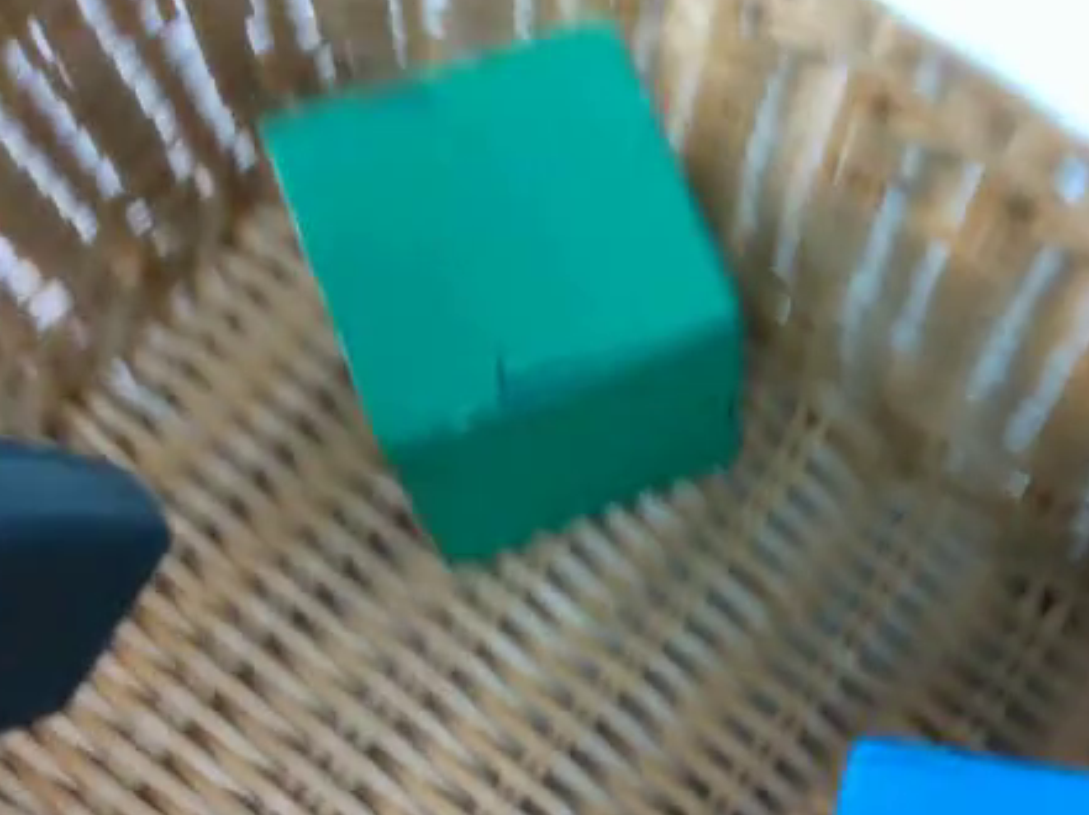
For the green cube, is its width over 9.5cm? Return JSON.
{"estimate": false}
